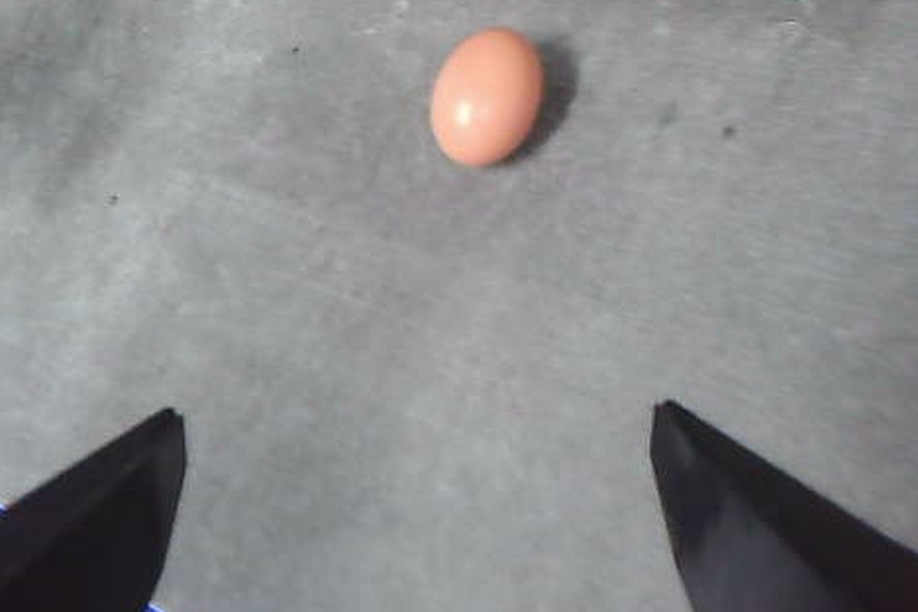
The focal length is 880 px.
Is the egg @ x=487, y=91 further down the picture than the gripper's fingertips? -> no
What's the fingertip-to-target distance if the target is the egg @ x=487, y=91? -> roughly 23.7 cm
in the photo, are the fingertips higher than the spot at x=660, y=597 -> yes
